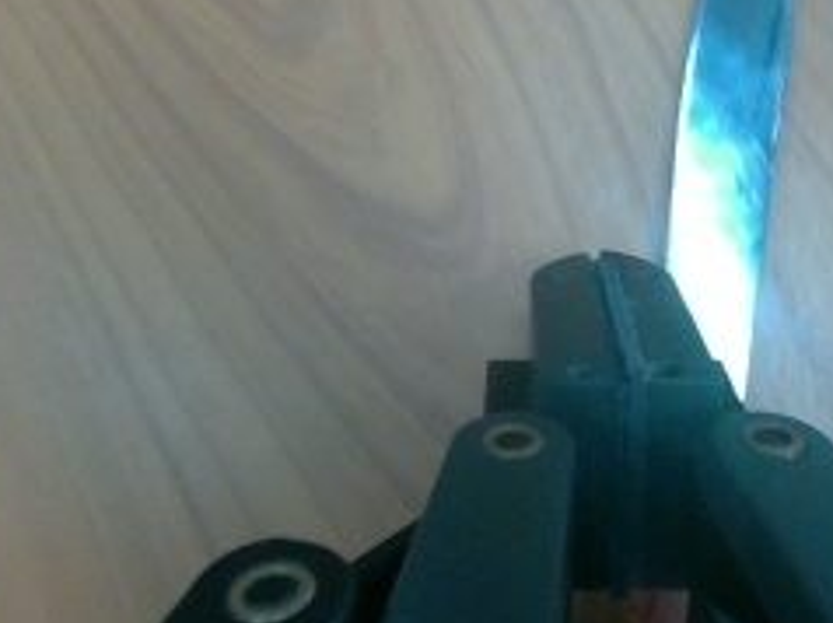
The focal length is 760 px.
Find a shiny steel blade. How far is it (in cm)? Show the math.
Pixel: (729, 152)
Opposite edges: (681, 114), (778, 127)
Size in pixels = √((778 - 681)² + (127 - 114)²) = 98 px
Physical size ≈ 1.5 cm
Distance = focal length × physical size / size in pixels = 760 × 1.5 / 98 = 11.6 cm
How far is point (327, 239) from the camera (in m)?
0.126
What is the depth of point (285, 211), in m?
0.128
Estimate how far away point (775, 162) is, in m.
0.119
